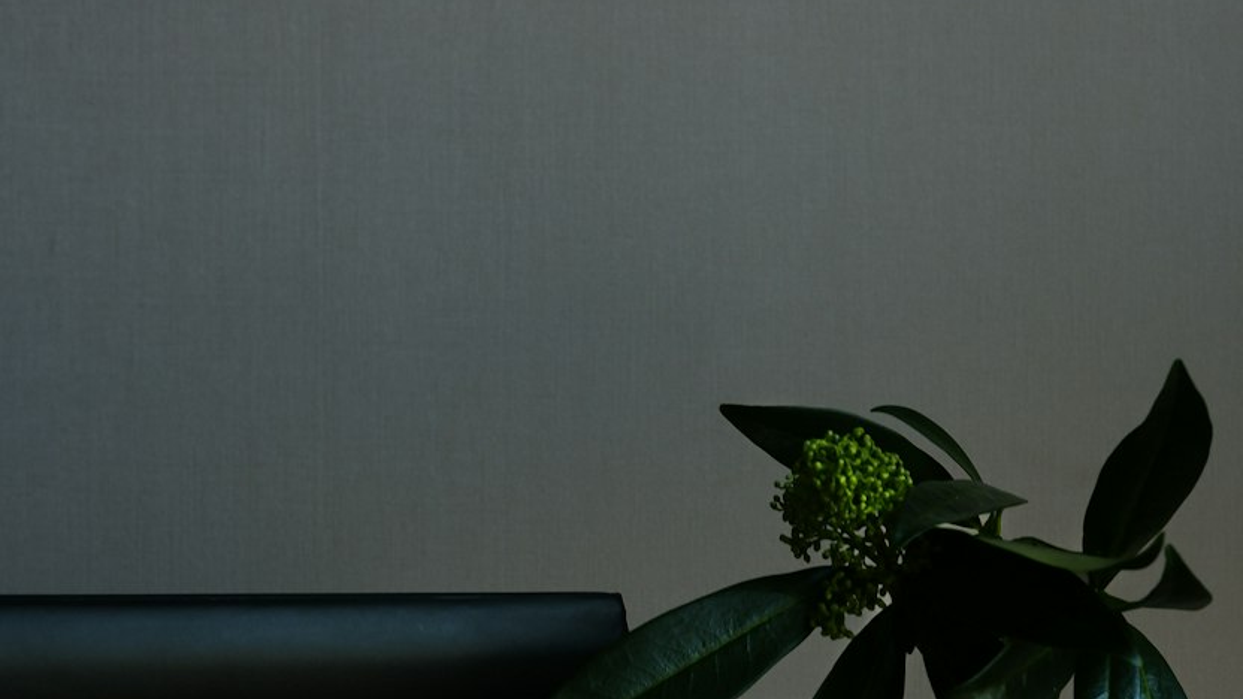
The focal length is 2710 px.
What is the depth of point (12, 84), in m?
1.014
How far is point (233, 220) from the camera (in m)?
1.018
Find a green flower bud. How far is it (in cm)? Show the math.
Pixel: (843, 519)
Edge pixels: (841, 435), (847, 632)
Span in the image = √((847 − 841)² + (632 − 435)²) = 197 px
True span ≈ 5.8 cm
Depth = focal length × true span / span in the image = 2710 × 5.8 / 197 = 79.8 cm
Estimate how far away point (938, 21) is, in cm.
102.5
